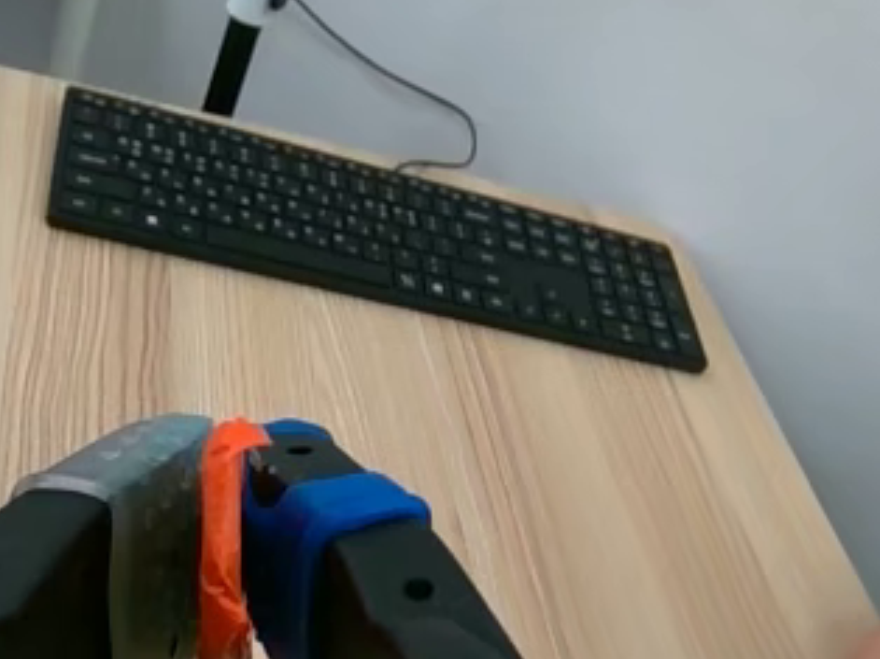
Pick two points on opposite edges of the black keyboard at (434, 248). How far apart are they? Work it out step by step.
True size ≈ 41.1 cm
Opposite edges: (58, 154), (692, 313)
Apparent size = √((692 - 58)² + (313 - 154)²) = 654 px
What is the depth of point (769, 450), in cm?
67.4
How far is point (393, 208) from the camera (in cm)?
67.8
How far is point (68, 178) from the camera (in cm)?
59.3
